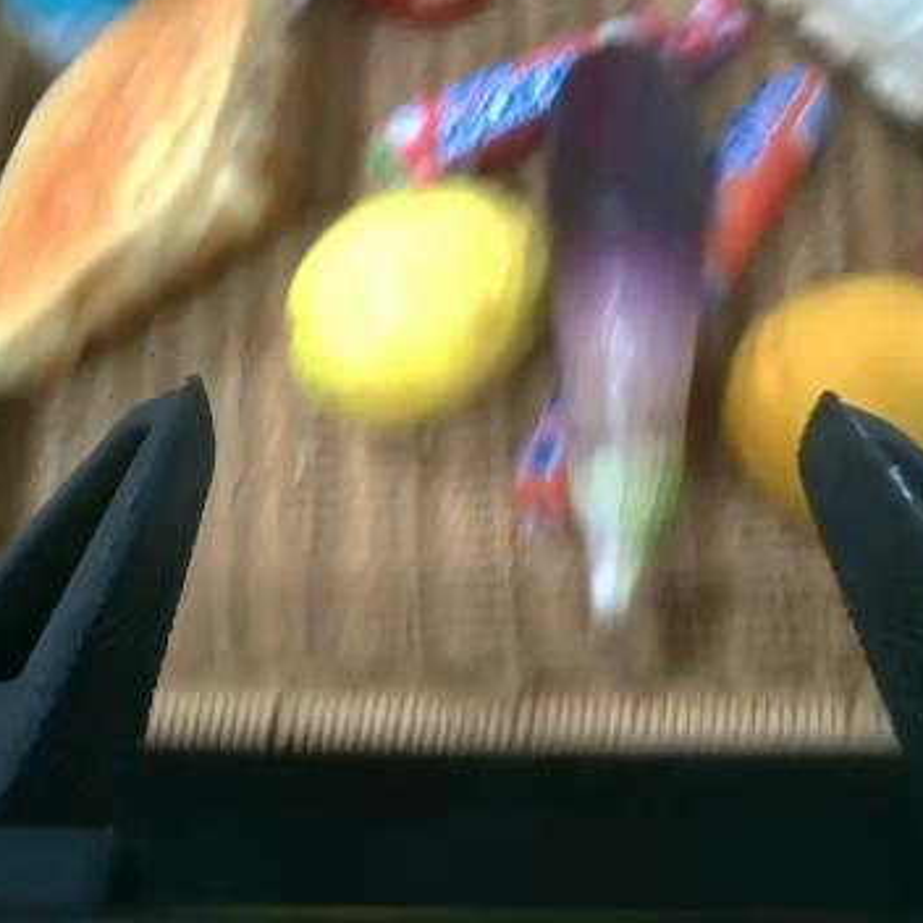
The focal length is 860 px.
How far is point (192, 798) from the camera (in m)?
0.253
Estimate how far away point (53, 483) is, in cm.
27.4
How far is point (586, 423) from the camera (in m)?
0.212
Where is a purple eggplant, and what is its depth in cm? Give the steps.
Position in the image: (625, 148)
Edges: (554, 331), (696, 331)
Size in the image = 696 - 554 = 142 px
Actual size: about 3.7 cm
Distance = focal length * actual size / size in the image = 860 * 3.7 / 142 = 22.4 cm
